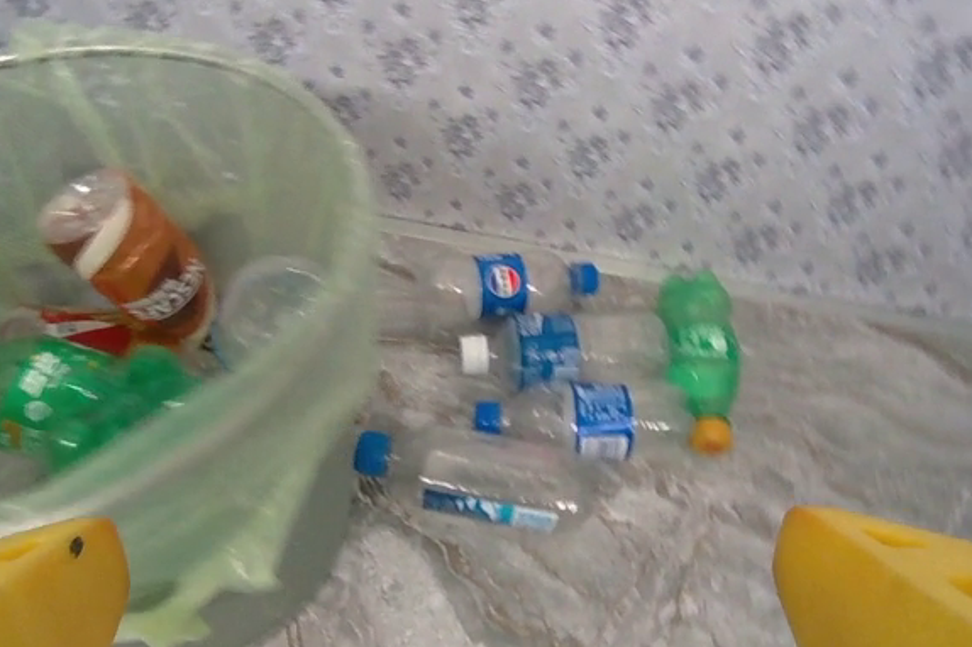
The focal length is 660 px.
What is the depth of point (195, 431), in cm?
18.8
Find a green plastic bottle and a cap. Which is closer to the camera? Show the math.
Green plastic bottle: pixel (691, 304), depth ≈ 54.5 cm
Cap: pixel (376, 446), depth ≈ 46.4 cm
Comparison: 46.4 < 54.5
Answer: cap
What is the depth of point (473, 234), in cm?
68.3
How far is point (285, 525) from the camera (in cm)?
24.1
